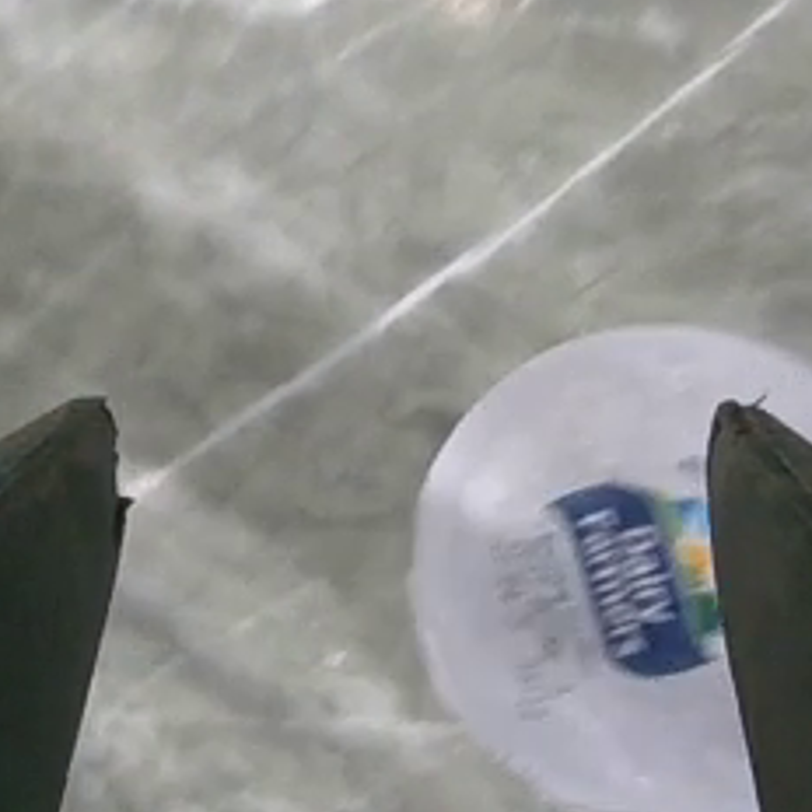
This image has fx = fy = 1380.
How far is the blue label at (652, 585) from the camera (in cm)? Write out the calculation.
True span ≈ 2.8 cm
Edges: (623, 483), (676, 668)
Apparent span = √((676 - 623)² + (668 - 483)²) = 192 px
Distance from the camera = focal length · true span / apparent span = 1380 · 2.8 / 192 = 20.1 cm
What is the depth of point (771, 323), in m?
0.255
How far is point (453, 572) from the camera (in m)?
0.200
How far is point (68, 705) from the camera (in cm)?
12.9
